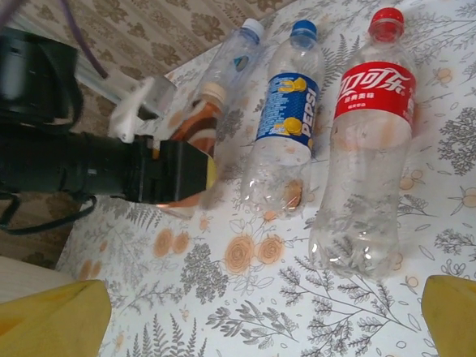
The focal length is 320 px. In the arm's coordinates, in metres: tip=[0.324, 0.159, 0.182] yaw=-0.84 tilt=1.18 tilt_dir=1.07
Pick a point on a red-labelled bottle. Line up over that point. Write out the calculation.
Red-labelled bottle: at (361, 224)
Where the gripper would land: (428, 345)
Error right in the image ~ -0.013 m
Error up in the image ~ 0.074 m
Image right, in the arm's axes = (cos(yaw), sin(yaw)) = (cos(-0.84), sin(-0.84)) = (0.667, -0.745)
Image up, in the arm's axes = (-sin(yaw), cos(yaw)) = (0.745, 0.667)
Move = error right * image right + error up * image up = -0.013 * (0.667, -0.745) + 0.074 * (0.745, 0.667) = (0.046, 0.059) m
New position = tip + move = (0.324, 0.159) + (0.046, 0.059) = (0.370, 0.218) m
Distance to move = sqrt(0.046**2 + 0.059**2) = 0.075 m
Lined up to begin with (within 0.02 m)? 0.075 >= 0.02, so no
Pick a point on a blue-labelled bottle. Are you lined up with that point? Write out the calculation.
Blue-labelled bottle: at (276, 175)
Where the gripper would land: (428, 345)
Error right in the image ~ -0.085 m
Error up in the image ~ 0.148 m
Image right, in the arm's axes = (cos(yaw), sin(yaw)) = (cos(-0.84), sin(-0.84)) = (0.667, -0.745)
Image up, in the arm's axes = (-sin(yaw), cos(yaw)) = (0.745, 0.667)
Move = error right * image right + error up * image up = -0.085 * (0.667, -0.745) + 0.148 * (0.745, 0.667) = (0.054, 0.162) m
New position = tip + move = (0.324, 0.159) + (0.054, 0.162) = (0.378, 0.321) m
Distance to move = sqrt(0.054**2 + 0.162**2) = 0.171 m
Lined up (within 0.02 m)? 0.171 >= 0.02, so no
